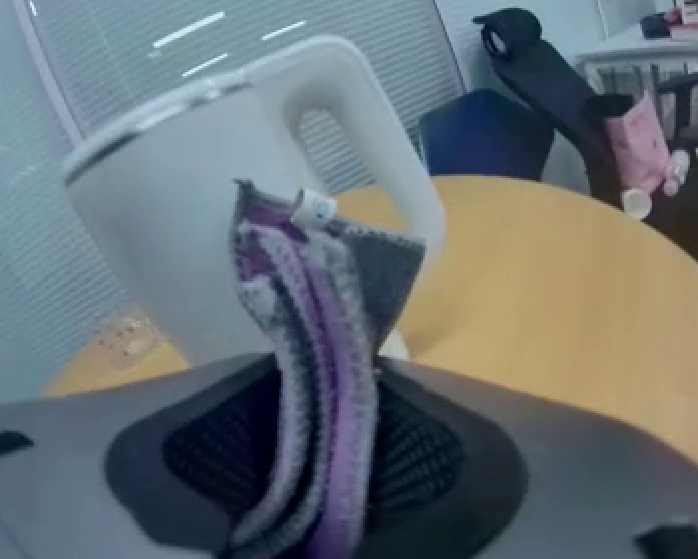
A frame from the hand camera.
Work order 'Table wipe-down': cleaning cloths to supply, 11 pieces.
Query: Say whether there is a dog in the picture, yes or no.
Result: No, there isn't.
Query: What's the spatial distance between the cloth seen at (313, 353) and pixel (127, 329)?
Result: Around 46.2 centimetres.
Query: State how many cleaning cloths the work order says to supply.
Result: 11 pieces
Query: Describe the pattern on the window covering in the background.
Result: It has thin, closely spaced parallel slats.
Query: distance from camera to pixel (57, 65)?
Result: I'd estimate 41.8 centimetres.
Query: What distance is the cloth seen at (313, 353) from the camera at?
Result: 9.3 centimetres, roughly.
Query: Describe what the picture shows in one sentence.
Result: A gripper holds a folded grey and purple cloth in front of a large white mug-like container with a handle, with a round wooden table and window blinds behind.
